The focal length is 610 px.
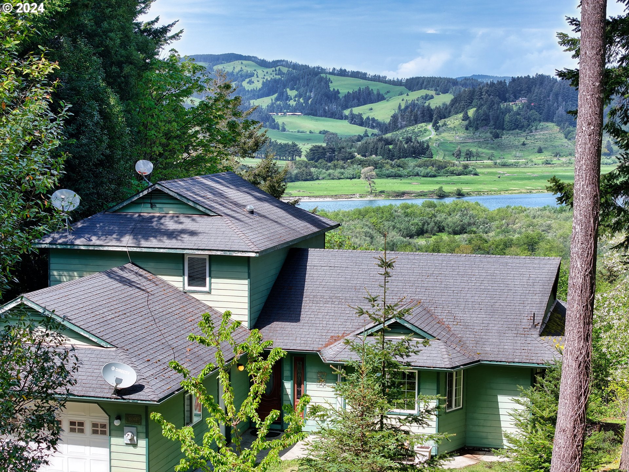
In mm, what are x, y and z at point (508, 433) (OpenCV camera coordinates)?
(5078, 5147, 15945)

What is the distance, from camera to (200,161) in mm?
34906

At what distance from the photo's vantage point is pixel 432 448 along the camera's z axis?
50.8ft

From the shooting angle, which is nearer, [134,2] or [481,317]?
[481,317]

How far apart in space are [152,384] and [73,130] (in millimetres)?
14752

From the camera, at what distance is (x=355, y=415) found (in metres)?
10.0

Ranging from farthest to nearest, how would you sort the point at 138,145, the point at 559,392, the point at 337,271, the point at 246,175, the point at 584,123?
the point at 246,175
the point at 138,145
the point at 337,271
the point at 559,392
the point at 584,123

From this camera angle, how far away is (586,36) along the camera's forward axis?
9.48 meters

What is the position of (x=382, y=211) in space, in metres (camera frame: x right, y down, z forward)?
(8.88, -3.13, 79.38)

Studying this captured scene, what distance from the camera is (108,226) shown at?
17.9 meters

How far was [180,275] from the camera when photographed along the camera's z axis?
17.2m

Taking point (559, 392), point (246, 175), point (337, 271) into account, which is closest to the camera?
point (559, 392)

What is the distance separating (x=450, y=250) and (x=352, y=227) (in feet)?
39.3

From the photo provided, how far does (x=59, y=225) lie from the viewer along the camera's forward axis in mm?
10383

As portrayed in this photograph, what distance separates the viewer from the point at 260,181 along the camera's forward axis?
45406mm

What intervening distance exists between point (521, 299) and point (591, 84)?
881 cm

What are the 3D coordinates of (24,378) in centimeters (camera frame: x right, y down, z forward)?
(-486, 238, 1023)

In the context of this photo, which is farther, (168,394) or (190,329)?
(190,329)

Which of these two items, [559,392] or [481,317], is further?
[481,317]

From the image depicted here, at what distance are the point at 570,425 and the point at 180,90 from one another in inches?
1146

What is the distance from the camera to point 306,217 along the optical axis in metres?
21.8

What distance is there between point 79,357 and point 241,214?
690 centimetres

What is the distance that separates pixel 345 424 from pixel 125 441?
5.16 m
